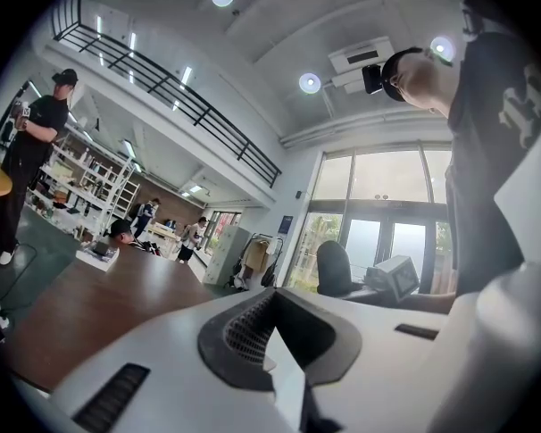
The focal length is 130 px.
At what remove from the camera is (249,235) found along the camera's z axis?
3805mm

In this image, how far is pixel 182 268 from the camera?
1.020m

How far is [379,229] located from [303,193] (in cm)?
184.8

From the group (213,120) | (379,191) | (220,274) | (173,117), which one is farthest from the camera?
(220,274)

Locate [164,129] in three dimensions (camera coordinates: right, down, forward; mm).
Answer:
(-1914, -1579, 1847)

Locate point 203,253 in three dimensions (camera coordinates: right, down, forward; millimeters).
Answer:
(-2829, 1564, 5214)

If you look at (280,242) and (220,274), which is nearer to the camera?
(280,242)

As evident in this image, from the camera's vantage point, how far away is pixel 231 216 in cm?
522.8

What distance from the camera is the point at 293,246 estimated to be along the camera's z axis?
2.961 meters

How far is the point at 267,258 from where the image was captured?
3.016m

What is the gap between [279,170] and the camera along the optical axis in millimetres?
4054

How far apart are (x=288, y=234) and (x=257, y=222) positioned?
1171 millimetres

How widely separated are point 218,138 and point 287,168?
85.47 inches

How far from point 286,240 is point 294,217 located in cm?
57.4

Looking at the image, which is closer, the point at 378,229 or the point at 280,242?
the point at 378,229

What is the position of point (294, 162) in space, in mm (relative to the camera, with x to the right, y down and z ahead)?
(725, -1659, 3979)

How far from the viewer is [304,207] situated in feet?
10.418

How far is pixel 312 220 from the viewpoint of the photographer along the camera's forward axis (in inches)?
123.62

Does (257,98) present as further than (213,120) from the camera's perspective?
Yes

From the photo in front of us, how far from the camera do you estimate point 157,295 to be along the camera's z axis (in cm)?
48.4

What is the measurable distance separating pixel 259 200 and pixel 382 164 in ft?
10.363

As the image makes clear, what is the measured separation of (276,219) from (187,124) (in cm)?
286.6

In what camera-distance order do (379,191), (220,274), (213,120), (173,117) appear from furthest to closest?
(220,274) > (213,120) > (379,191) > (173,117)
